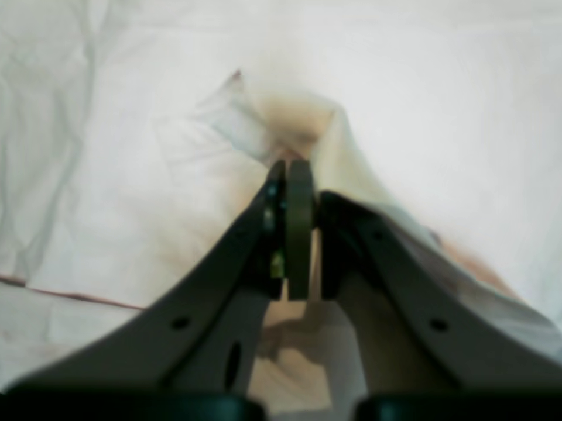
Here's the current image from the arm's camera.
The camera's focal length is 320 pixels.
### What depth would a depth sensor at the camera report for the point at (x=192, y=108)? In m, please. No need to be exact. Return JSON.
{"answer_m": 0.20}

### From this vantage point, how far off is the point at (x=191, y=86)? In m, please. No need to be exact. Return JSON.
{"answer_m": 0.20}

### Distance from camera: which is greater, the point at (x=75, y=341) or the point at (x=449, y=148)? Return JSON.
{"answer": "point at (x=75, y=341)"}

